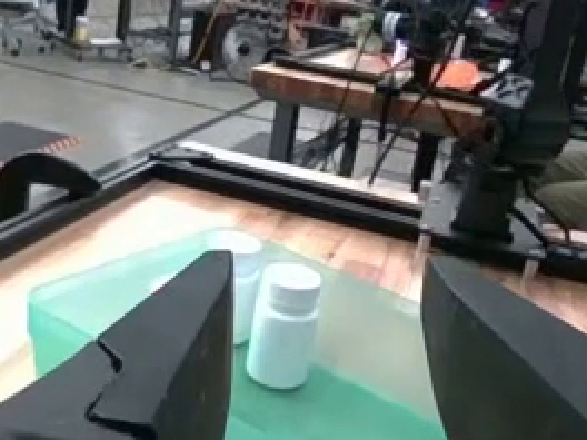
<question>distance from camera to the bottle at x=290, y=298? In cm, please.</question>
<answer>Around 44.9 centimeters.</answer>
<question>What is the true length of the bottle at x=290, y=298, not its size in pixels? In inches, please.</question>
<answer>Around 3.2 inches.</answer>
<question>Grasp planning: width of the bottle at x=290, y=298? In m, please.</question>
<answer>Around 0.040 meters.</answer>
